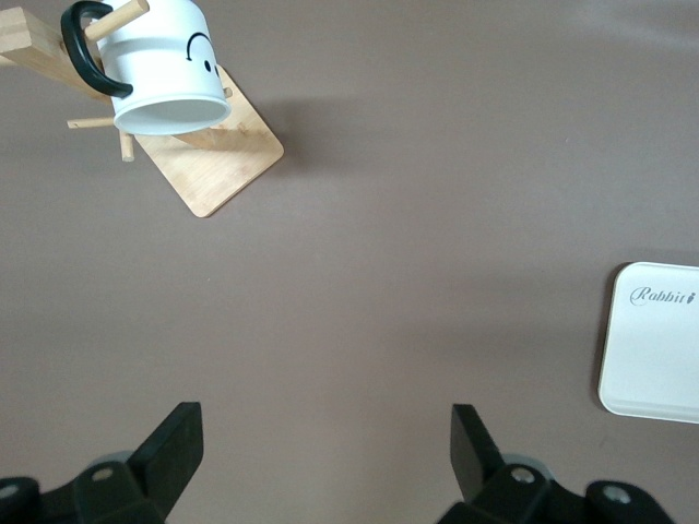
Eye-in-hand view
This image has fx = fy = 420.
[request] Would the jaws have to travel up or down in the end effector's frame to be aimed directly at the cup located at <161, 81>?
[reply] To aim directly at the cup located at <161, 81>, the end effector must shift, in its own frame, up.
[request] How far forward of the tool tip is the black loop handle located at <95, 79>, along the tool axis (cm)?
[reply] The black loop handle located at <95, 79>: 14.2 cm.
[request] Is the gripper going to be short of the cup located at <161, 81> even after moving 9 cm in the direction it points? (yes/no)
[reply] Yes
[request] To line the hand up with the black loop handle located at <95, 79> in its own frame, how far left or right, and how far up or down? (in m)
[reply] The gripper should go 0.168 m to the left and 0.180 m up.
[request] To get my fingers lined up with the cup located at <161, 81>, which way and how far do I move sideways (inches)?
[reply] From here, 5.1 in to the left.
